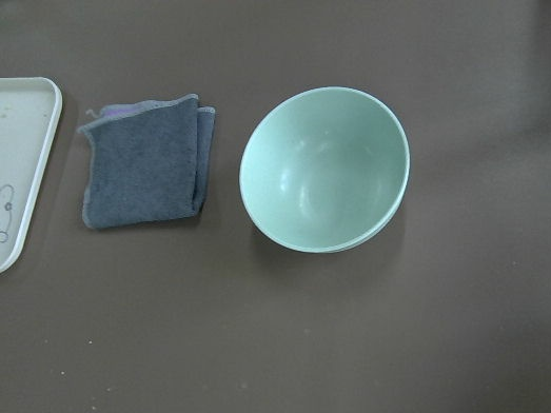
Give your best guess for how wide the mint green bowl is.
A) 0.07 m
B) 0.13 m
B
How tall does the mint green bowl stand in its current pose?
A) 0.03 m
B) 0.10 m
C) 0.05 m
C
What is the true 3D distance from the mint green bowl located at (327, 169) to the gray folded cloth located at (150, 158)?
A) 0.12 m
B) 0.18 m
B
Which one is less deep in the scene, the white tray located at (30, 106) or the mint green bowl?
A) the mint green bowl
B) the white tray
A
